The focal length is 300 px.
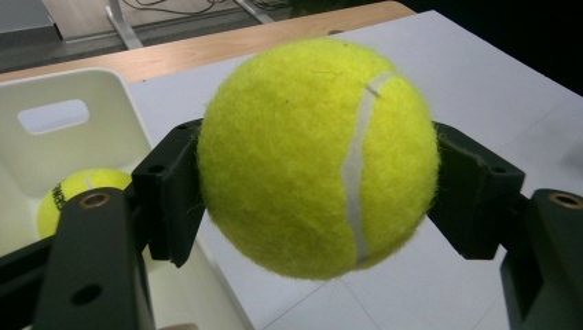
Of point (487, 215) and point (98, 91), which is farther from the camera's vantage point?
point (98, 91)

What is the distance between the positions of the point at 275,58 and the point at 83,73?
8.36 inches

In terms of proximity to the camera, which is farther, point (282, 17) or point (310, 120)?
point (282, 17)

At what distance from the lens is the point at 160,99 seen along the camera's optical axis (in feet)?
1.105

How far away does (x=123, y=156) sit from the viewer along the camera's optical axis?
26.4cm

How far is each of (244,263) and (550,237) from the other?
20.6 centimetres

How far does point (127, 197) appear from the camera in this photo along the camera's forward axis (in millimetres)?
77

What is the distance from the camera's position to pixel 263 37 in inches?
19.66

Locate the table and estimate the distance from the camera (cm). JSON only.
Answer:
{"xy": [481, 88], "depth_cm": 46.4}

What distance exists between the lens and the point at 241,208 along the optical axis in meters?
0.062

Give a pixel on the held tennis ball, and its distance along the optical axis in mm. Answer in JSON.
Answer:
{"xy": [319, 156], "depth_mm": 54}

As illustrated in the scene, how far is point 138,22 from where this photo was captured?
171.7 centimetres

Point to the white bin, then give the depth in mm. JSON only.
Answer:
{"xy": [103, 117], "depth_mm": 236}

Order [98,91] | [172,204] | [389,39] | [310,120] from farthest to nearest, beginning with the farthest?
[389,39], [98,91], [172,204], [310,120]

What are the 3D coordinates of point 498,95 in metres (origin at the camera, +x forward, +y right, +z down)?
(0.461, 0.322, -0.109)

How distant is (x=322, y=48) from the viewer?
0.206 feet

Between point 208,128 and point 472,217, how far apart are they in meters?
0.071

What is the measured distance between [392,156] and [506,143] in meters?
0.422

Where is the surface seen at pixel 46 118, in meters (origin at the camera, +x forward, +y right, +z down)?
(0.292, -0.242, -0.046)

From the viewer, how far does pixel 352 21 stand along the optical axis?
1.953 feet
